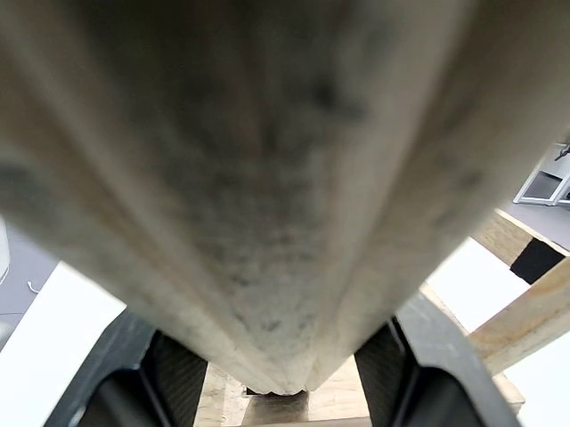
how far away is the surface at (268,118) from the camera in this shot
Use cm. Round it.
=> 3 cm
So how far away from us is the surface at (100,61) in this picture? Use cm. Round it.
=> 3 cm
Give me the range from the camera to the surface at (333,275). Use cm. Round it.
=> 5 cm
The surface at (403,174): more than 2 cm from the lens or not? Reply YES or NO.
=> YES
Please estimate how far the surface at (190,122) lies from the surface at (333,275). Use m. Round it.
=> 0.03 m
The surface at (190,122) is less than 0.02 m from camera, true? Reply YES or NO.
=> NO
